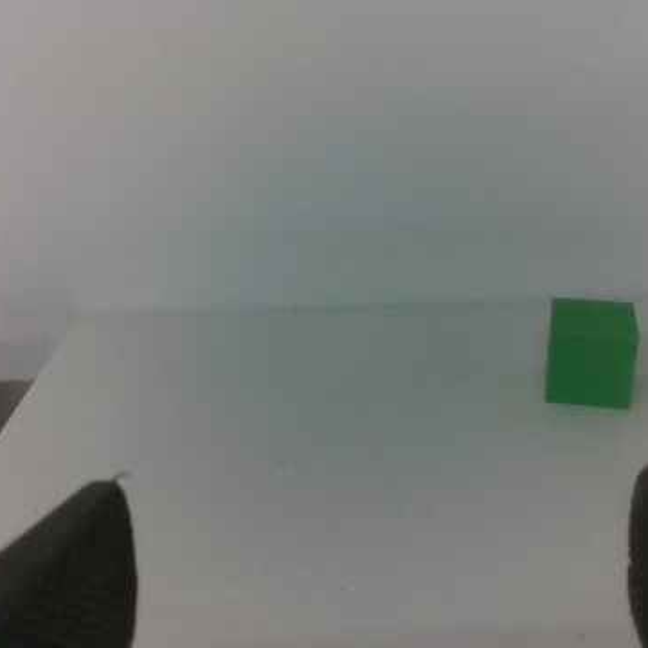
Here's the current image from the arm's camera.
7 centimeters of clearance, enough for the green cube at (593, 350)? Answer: yes
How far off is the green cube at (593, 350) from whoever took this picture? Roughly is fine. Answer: 0.50 meters
